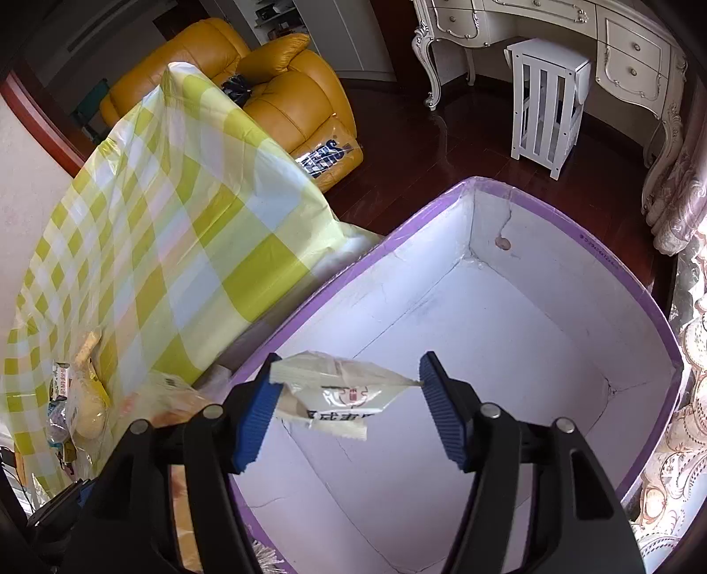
Check: the spot at pixel (558,255) nearer than 38 cm to camera?
[1] No [2] Yes
2
What is the true 3D distance from the spot at pixel (199,303) to the spot at pixel (347,473)?
[1] 12.0 cm [2] 20.9 cm [3] 3.9 cm [4] 6.8 cm
2
I want to know how far the spot at pixel (347,473) is from the camera.
[1] 22.4 cm [2] 42.6 cm [3] 81.2 cm [4] 154.5 cm
1
Which one's nearer, the spot at pixel (199,303) or the spot at pixel (443,361)?
[1] the spot at pixel (199,303) [2] the spot at pixel (443,361)
1
From the camera, how far is the spot at pixel (339,301)?
[1] 20.3 cm [2] 33.1 cm [3] 7.6 cm [4] 12.4 cm
1
